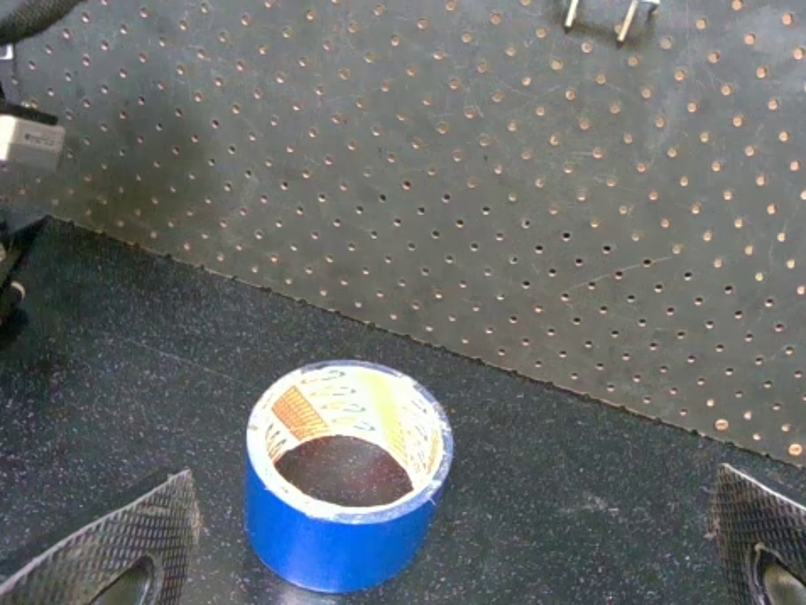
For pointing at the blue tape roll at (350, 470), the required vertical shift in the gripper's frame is down.
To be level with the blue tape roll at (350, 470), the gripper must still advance 0.14 metres.
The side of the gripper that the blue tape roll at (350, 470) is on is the left.
